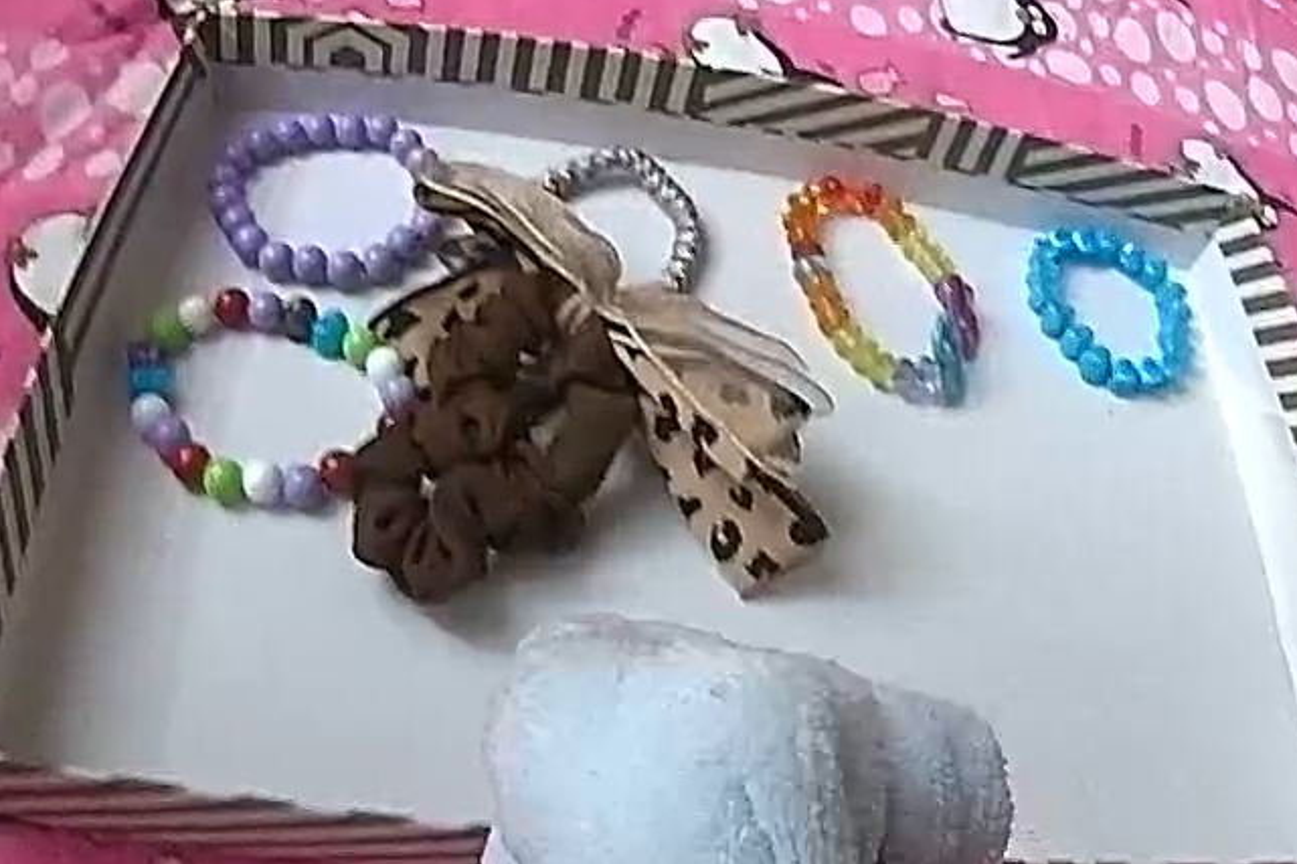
(1) If an outpainting tool extended the scene outward past the leopard bow, away from the brown scrunchie at <525, 421>, which border would grow, left or right?
Solution: Right
(2) After a horizontal flip of the picture, would the brown scrunchie at <525, 421> sit further to the left or right than the leopard bow?
Solution: Right
